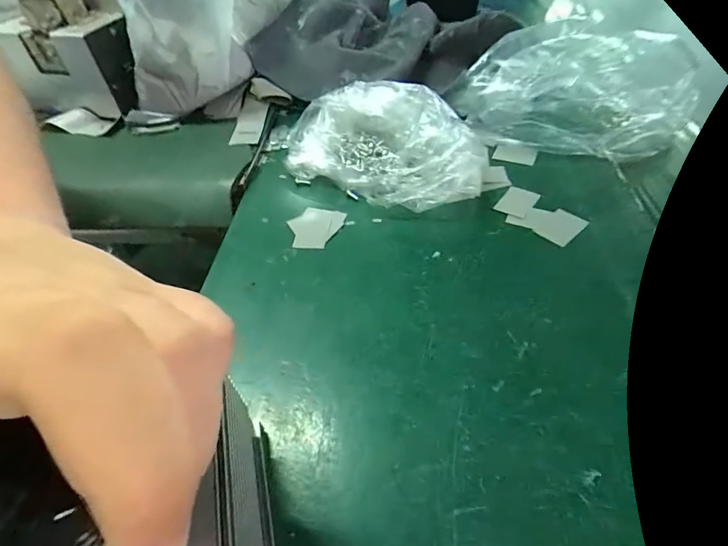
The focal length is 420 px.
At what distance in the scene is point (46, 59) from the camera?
15.27 inches

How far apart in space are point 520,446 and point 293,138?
290mm

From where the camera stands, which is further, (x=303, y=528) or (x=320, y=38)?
(x=320, y=38)

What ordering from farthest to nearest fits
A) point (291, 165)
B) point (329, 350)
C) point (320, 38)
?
point (320, 38)
point (291, 165)
point (329, 350)

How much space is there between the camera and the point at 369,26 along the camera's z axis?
0.440 metres

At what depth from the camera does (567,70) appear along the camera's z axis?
31.9cm

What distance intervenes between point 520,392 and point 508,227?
0.392 ft

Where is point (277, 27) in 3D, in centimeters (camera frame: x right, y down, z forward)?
(-9.3, -26.3, 45.2)

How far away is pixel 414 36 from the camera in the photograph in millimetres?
426

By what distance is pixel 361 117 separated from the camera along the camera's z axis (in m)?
0.338

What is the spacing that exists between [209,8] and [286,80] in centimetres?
9.0

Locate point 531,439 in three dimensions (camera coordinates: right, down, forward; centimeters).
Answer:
(7.4, 7.3, 18.6)

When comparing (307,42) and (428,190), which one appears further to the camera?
(307,42)

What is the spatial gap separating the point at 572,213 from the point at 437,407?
172 mm

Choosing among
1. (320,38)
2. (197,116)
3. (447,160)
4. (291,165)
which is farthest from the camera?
(320,38)

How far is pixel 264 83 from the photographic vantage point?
41.6 centimetres

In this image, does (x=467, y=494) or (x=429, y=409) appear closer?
(x=467, y=494)

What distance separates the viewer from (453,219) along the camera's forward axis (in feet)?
0.957

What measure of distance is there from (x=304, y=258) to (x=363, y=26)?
297 mm

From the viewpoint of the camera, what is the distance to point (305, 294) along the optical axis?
0.836 ft

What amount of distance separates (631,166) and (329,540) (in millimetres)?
358

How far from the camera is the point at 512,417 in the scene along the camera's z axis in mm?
193

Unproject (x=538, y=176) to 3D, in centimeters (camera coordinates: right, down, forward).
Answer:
(13.1, -7.2, 31.6)
